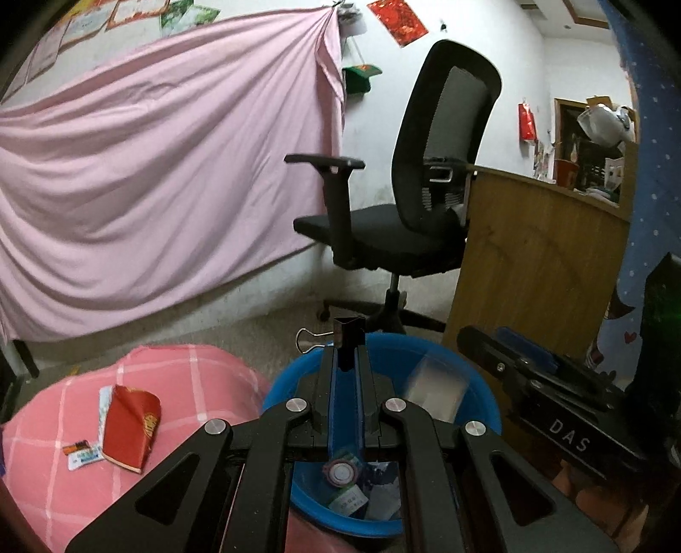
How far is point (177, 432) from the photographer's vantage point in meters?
0.171

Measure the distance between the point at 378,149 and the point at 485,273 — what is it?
84.9cm

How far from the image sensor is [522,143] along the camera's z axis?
170.2cm

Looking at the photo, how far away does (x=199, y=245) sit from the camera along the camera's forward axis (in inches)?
33.32

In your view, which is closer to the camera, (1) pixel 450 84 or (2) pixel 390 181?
(1) pixel 450 84

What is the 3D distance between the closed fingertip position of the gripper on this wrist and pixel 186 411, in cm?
18.1

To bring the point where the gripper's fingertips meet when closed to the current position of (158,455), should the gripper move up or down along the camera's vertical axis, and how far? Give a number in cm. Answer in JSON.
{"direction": "down", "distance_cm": 10.7}

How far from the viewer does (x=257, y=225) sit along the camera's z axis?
37.40 inches

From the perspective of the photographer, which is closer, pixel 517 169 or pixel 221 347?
pixel 221 347

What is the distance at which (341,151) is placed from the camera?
36.28 inches

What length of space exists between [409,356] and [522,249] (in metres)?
0.331

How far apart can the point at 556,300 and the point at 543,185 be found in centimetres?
22.2

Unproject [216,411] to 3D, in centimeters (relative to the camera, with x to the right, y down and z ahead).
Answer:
(-11.8, 11.7, 20.5)

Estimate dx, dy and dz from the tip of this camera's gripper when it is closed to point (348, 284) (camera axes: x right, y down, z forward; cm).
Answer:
(3.5, -4.8, 119.9)

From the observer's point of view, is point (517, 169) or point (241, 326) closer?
point (241, 326)

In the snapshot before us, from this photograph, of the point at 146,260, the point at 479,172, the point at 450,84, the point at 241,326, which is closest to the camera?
the point at 450,84

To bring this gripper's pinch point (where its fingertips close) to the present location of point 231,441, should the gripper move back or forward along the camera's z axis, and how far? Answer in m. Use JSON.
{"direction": "back", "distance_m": 0.069}

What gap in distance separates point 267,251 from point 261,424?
101.9cm

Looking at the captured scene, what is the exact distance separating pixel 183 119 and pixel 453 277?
63.09 inches

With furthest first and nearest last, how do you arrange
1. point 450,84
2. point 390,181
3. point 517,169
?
point 517,169 > point 390,181 > point 450,84

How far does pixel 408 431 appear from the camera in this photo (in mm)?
64

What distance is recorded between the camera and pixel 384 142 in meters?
1.087

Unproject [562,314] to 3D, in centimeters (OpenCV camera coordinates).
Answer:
(43.0, 5.4, 37.4)

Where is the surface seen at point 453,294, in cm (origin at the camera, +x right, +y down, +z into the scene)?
(61.4, 4.2, 134.9)

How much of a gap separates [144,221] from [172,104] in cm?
42.1

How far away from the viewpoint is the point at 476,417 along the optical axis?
24.1cm

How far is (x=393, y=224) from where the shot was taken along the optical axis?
2.282 feet
